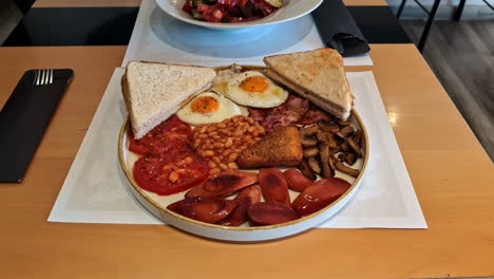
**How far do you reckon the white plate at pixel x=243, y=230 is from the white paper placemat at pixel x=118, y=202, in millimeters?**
160 mm

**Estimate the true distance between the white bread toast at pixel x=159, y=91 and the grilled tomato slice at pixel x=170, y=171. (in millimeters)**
142 mm

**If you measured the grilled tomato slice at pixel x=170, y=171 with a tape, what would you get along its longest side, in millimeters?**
88 mm

